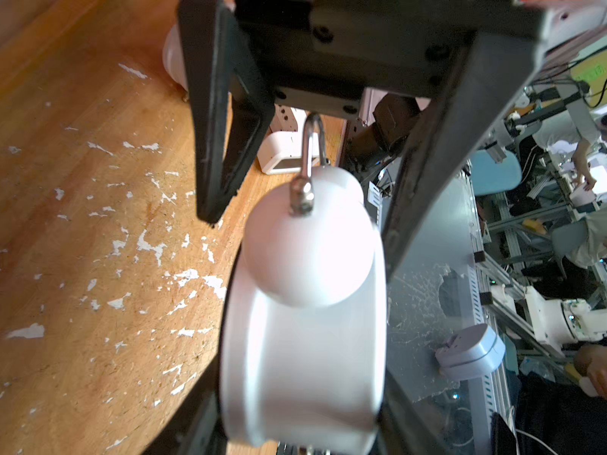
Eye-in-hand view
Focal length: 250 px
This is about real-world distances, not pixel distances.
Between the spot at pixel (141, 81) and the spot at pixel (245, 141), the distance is 23.2 centimeters.
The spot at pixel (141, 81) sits 27.9 centimeters from the camera.
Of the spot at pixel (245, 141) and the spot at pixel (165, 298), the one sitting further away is the spot at pixel (165, 298).
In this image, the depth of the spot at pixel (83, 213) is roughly 21.4 centimeters.
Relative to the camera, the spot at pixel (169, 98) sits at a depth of 29.3 centimeters.
